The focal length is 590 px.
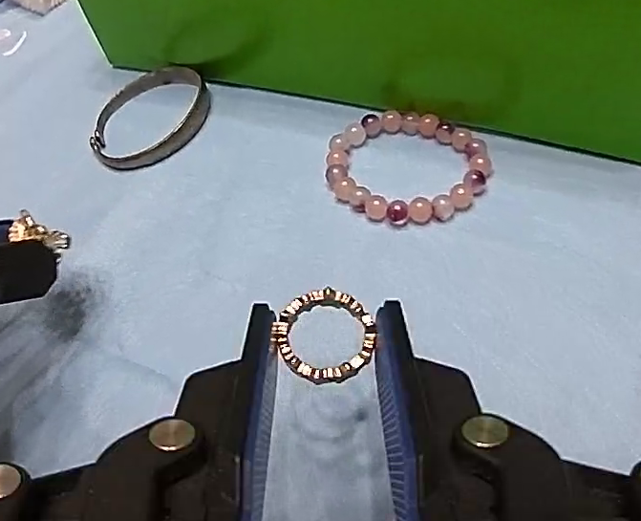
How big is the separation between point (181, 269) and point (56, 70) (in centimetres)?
18.8

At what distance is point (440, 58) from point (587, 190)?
69mm

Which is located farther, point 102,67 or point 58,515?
point 102,67

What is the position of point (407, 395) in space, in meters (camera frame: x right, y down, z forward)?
(0.014, 0.022, 0.094)

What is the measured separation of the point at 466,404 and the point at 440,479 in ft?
0.059

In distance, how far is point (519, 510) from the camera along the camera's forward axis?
0.067 meters

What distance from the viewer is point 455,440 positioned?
82 millimetres

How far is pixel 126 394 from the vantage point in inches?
7.12

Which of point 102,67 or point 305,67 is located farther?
point 102,67

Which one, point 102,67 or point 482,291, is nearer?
point 482,291

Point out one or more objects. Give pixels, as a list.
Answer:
- small studded ring (326,339)

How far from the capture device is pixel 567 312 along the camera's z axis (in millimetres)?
165

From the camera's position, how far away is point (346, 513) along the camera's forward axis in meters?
0.146

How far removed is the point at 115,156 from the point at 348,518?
18.4 cm

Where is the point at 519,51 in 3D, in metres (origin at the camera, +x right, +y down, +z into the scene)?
(0.064, -0.066, 0.173)

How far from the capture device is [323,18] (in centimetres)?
20.1

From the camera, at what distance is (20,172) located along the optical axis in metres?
0.261

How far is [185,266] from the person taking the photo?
0.677 ft
